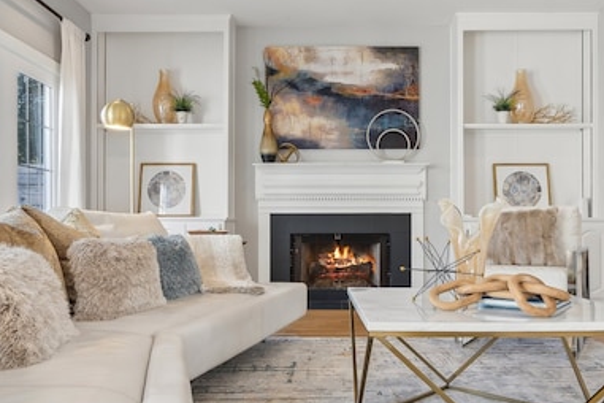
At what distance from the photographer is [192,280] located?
2687 mm

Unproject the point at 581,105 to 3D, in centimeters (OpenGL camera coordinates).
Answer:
(247, 85, -474)

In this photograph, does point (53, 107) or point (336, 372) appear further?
point (53, 107)

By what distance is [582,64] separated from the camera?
4736 millimetres

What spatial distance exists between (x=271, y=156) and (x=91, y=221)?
89.5 inches

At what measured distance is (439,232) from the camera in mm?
4889

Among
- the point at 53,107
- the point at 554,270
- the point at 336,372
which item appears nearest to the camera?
the point at 336,372

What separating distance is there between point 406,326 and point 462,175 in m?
3.40

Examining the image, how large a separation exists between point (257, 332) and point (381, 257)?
2.61 m

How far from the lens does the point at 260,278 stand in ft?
16.0

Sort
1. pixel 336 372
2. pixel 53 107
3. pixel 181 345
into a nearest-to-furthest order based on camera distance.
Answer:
pixel 181 345
pixel 336 372
pixel 53 107

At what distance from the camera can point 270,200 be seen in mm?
4923

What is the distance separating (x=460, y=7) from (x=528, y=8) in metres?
0.59

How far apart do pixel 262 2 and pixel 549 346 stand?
3326mm

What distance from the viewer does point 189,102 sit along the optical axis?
4851 millimetres

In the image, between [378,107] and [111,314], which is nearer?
[111,314]

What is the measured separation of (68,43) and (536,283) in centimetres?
396

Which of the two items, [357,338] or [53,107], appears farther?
[53,107]

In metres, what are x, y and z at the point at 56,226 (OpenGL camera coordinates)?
(-0.99, -0.10, -2.26)

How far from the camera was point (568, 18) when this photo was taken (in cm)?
466

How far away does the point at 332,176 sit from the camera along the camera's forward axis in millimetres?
4838

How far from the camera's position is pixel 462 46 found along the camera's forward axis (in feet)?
15.4

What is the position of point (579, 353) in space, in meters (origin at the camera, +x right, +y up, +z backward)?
(1.51, -0.82, -2.88)
